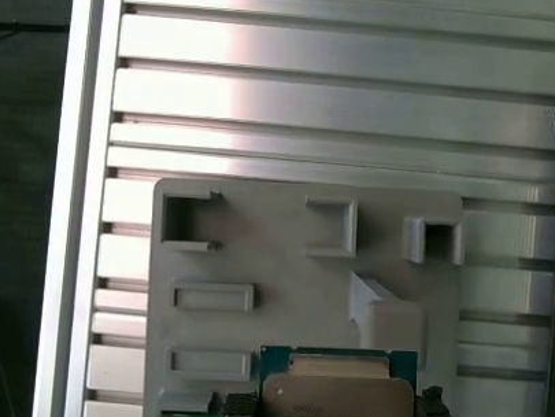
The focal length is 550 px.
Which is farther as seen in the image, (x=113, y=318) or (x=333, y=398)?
(x=113, y=318)

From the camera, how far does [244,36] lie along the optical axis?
0.393m

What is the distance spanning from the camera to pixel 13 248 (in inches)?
50.12

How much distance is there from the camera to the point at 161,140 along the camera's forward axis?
1.299 feet

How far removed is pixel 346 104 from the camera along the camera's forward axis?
1.277 ft

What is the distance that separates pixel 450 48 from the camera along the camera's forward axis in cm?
38.6

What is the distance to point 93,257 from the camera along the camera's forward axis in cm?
39.5

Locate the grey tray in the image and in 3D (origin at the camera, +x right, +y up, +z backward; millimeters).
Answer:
[278, 250], at (1, -29, -382)

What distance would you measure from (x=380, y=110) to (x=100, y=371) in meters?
0.273

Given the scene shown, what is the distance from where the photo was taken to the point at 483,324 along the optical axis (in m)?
0.382

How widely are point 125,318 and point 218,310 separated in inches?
2.72

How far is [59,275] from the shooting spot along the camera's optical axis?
39.5cm

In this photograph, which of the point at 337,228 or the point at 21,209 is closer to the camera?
the point at 337,228

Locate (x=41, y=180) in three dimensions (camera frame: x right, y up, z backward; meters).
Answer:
(-0.543, 0.065, -1.277)

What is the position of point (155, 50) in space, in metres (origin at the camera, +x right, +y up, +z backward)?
(-0.088, 0.115, -0.396)

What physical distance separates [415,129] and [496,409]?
208mm

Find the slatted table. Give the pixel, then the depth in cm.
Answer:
(347, 56), 39.0 cm

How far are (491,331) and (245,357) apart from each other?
0.175m
